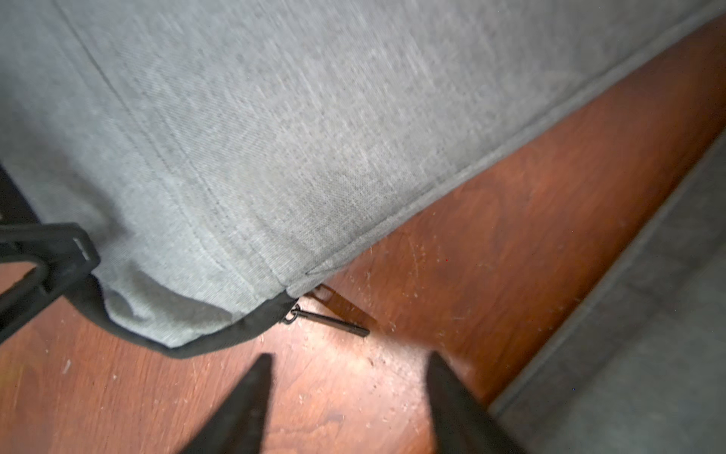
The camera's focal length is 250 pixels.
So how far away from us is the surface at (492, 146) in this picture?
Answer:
9.7 cm
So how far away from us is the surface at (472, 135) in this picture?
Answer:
9.4 cm
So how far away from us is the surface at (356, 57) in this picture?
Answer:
9.2 cm
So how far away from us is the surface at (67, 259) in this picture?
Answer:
10.0 cm
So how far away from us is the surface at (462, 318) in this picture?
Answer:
10.7 cm
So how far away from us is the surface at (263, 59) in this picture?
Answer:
9.5 cm
